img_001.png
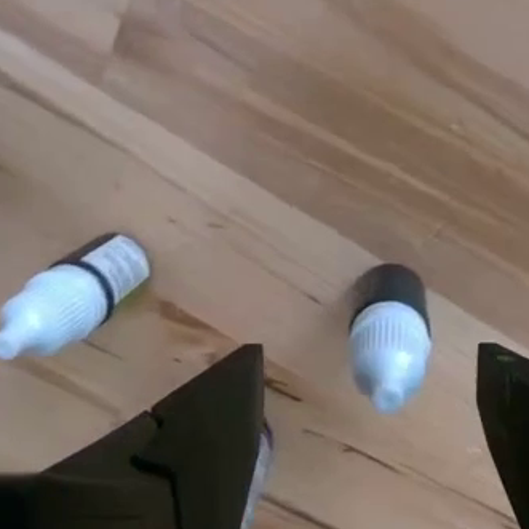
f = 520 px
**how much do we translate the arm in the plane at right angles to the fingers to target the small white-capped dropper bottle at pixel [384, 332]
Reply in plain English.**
It needs 0.1 inches right and 0.3 inches up.

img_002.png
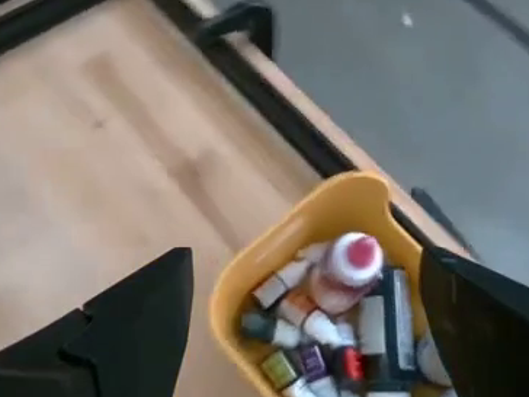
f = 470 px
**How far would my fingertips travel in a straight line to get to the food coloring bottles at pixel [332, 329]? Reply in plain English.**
approx 8.6 inches

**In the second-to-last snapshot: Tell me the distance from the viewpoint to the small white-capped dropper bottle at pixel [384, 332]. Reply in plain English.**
4.2 inches from the camera.

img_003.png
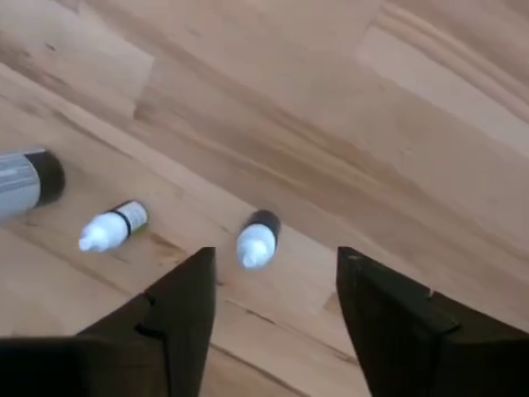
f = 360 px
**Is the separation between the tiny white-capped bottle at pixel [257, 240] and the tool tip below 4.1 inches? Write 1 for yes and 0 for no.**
1

